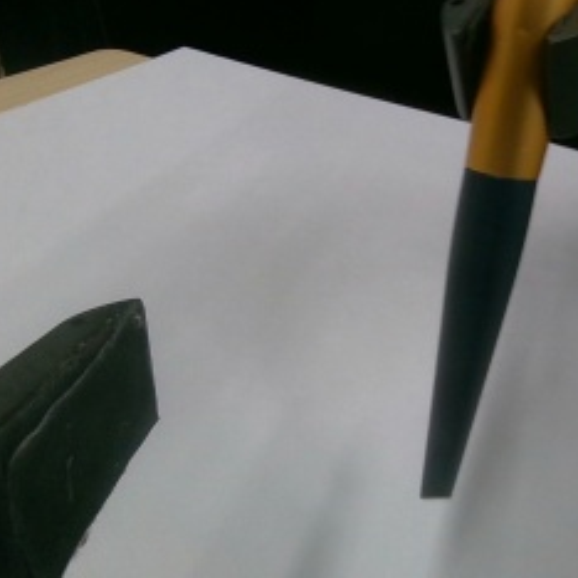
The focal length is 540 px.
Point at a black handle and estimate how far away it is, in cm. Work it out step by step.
Position in the image: (473, 344)
Edge pixels: (453, 230), (523, 246)
Apparent span = sqrt((523 - 453)^2 + (246 - 230)^2) = 72 px
Actual span: about 1.6 cm
Distance = focal length * actual span / apparent span = 540 * 1.6 / 72 = 12.0 cm
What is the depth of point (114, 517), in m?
0.181
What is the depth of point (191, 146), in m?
0.394
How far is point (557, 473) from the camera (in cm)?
21.8
